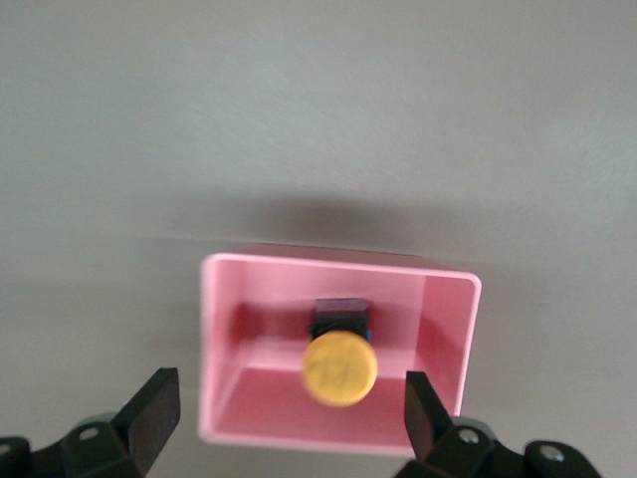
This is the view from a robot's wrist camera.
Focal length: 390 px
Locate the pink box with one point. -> (214, 340)
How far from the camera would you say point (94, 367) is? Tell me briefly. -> Maybe 27.9 cm.
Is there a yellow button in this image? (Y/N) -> Y
